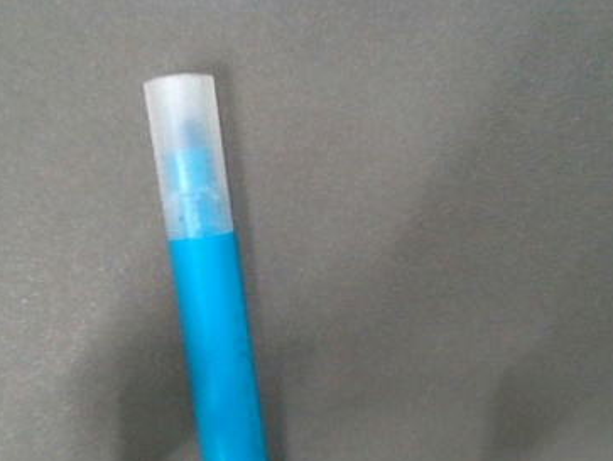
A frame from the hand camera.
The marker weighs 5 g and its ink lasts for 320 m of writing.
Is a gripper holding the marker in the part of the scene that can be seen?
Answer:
no, none is visible
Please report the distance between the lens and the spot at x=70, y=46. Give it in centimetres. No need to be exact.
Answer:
15
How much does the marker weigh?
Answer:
5 g
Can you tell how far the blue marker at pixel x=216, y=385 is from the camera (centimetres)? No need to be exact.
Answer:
15
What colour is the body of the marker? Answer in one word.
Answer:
blue
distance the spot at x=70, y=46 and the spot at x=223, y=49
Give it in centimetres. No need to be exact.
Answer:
3
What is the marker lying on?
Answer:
a plain grey surface
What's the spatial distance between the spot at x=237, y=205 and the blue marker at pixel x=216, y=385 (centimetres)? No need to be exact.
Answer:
4
